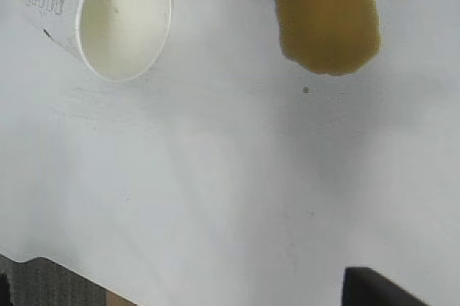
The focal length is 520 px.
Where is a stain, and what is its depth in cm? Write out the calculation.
Location: (328, 17)
Edge pixels: (277, 11), (374, 1)
Apparent size = √((374 - 277)² + (11 - 1)²) = 98 px
Real size ≈ 5.9 cm
Depth = focal length · real size / apparent size = 520 · 5.9 / 98 = 31.3 cm
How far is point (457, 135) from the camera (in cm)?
28.5
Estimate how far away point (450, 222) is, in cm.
29.3
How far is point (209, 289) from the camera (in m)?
0.399
